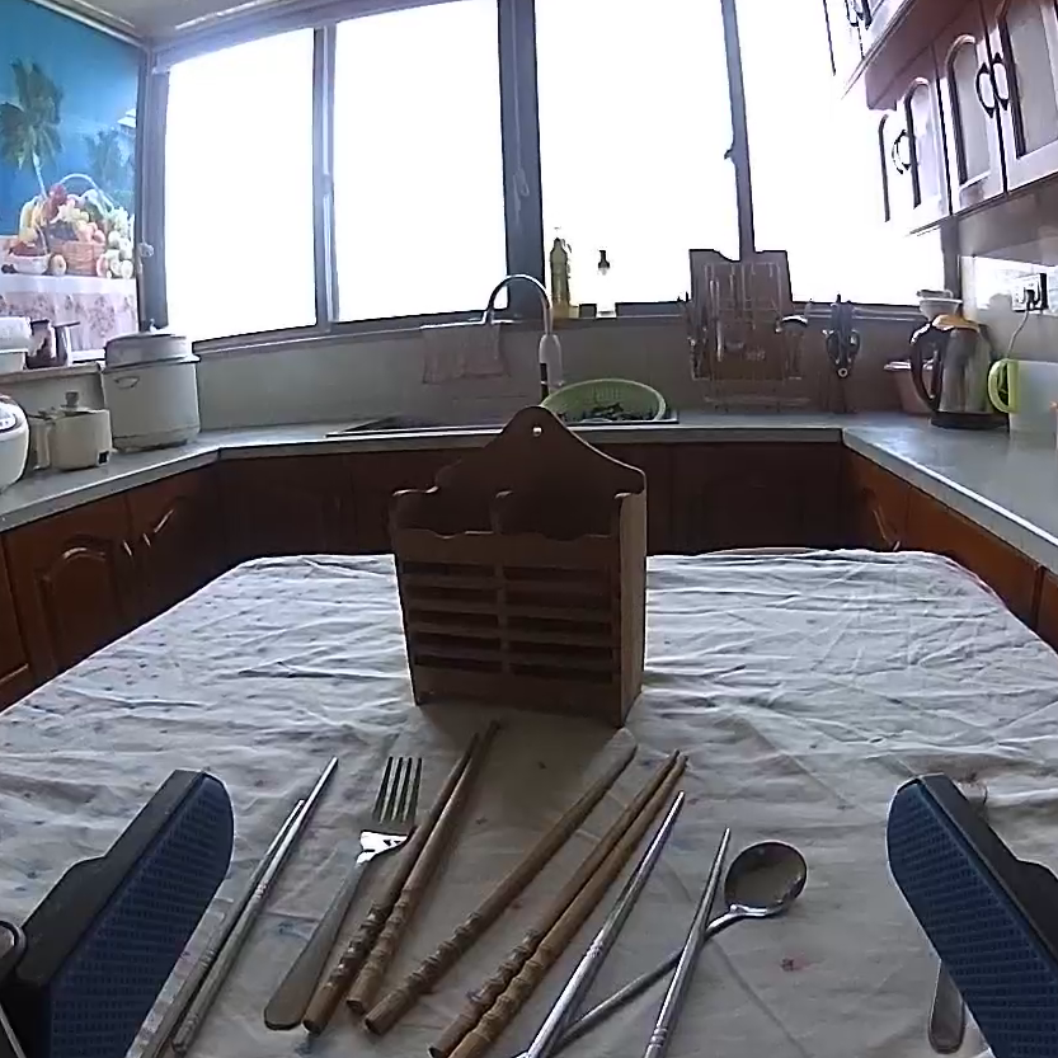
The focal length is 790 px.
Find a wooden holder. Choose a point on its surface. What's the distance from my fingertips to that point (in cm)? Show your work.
Where the fingertips would meet: pixel (564, 765), depth ~ 12.9 cm
Wooden holder: pixel (523, 551), depth ~ 45.1 cm
Ahead = object depth - fingertip depth = 45.1 - 12.9 = 32.2 cm
Right of the fingertips ~ -2.1 cm
Down from the fingertips ~ -3.5 cm
Straight-line distance = sqrt(ahead**2 + right**2 + down**2) = sqrt(32.2**2 + (-2.1)**2 + (-3.5)**2) = 32.5 cm
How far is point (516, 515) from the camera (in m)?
0.464
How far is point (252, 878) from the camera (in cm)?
31.4
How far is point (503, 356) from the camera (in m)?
2.115
